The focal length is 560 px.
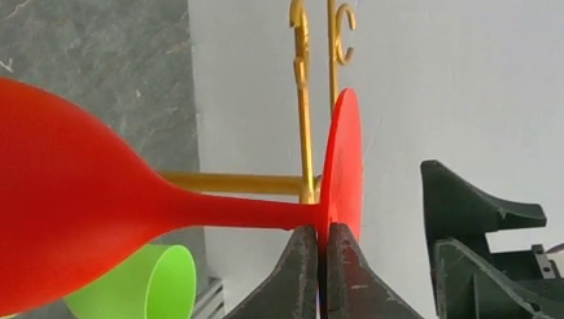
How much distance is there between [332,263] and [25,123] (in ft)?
0.350

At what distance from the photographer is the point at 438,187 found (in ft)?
1.425

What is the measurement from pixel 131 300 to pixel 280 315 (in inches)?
15.29

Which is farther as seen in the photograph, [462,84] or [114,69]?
[462,84]

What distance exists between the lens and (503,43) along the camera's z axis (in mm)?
743

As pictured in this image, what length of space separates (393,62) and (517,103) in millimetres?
183

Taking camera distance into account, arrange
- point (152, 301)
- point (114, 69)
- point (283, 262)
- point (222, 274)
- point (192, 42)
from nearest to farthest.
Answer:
point (283, 262) < point (152, 301) < point (114, 69) < point (192, 42) < point (222, 274)

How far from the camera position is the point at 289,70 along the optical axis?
84.6cm

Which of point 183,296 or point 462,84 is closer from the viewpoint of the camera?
point 183,296

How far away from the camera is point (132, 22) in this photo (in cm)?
70.3

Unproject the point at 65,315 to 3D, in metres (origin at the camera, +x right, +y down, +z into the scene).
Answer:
(-0.225, 0.164, 0.607)

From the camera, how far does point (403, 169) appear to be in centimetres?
82.4

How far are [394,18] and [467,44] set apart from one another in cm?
10.8

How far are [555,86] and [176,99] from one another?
526mm

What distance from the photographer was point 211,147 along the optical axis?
0.899 metres

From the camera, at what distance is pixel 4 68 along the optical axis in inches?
20.48

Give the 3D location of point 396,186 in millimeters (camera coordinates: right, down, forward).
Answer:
(172, 40, 830)

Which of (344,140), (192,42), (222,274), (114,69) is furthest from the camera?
(222,274)

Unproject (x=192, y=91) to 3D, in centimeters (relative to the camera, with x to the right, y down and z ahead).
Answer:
(-13.2, -10.2, 85.6)

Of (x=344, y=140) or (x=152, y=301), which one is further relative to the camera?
(x=152, y=301)

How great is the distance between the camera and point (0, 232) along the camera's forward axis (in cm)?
15.7

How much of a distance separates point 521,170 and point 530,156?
0.94 inches

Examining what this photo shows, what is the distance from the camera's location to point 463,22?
755mm
